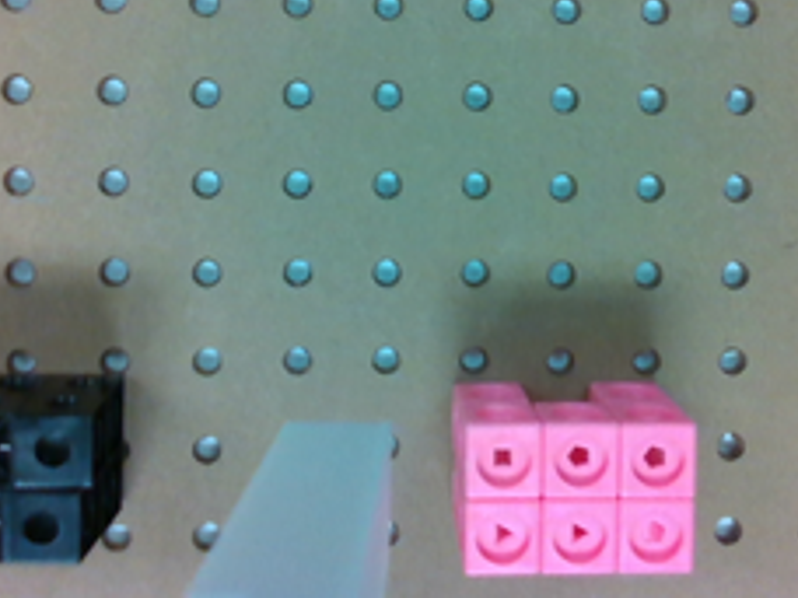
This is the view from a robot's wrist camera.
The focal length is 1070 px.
Side to side, the width of the pink block at (579,431) is about 19 millimeters.
The pegboard at (232,22) lies at a distance from the pink block at (579,431) of about 144 millimeters.
The distance between the camera and the pegboard at (232,22) comes out to 299 millimeters.
